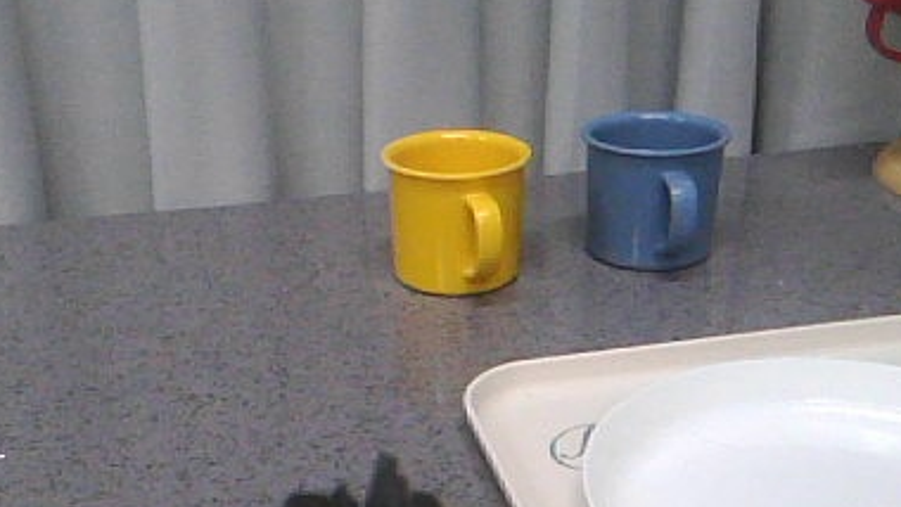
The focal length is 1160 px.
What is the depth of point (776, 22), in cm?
76.8
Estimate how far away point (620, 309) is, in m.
0.572
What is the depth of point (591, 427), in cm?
46.7
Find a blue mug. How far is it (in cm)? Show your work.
Location: (653, 162)
Edge pixels: (589, 190), (717, 190)
Span in the image = 717 − 589 = 128 px
Real span ≈ 6.5 cm
Depth = focal length × real span / span in the image = 1160 × 6.5 / 128 = 58.9 cm
